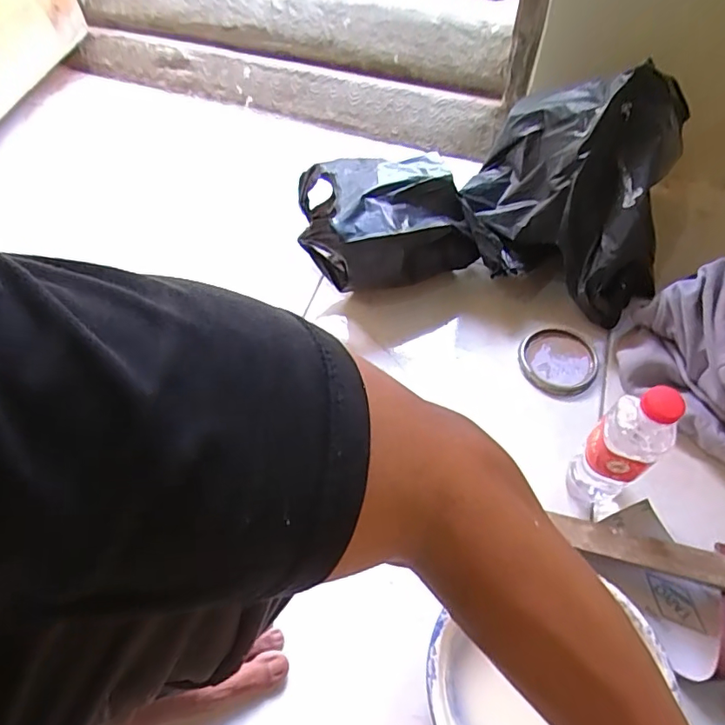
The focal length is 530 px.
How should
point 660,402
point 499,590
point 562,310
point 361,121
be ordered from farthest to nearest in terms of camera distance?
point 361,121 → point 562,310 → point 660,402 → point 499,590

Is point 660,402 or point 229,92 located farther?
point 229,92

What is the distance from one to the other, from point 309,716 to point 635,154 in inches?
27.40

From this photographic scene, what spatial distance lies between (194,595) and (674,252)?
2.821 ft

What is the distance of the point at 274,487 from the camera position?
0.501 ft

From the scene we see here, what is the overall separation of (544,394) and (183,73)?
89.9 centimetres

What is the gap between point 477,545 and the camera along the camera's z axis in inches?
7.54

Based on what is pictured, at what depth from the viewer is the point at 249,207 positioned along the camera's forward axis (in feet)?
4.10

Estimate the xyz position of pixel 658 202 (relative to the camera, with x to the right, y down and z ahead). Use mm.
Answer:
(468, -252, 835)

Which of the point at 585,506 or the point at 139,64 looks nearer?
the point at 585,506

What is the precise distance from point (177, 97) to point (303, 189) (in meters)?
0.47

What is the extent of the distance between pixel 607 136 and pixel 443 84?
0.40m

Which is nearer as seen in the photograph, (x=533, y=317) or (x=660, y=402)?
(x=660, y=402)

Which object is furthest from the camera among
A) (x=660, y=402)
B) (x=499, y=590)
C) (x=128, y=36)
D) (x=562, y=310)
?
(x=128, y=36)

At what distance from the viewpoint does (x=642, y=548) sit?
0.52 meters

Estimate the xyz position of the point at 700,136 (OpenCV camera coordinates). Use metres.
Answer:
(0.529, -0.354, 0.826)

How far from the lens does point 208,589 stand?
0.16 m

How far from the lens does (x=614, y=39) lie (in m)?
0.74

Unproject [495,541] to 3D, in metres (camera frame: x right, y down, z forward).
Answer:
(0.049, 0.066, 0.195)

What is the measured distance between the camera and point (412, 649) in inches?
20.08

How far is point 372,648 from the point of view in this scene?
50.9cm

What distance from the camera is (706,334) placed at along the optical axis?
59.0 cm

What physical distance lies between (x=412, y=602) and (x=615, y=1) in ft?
2.59
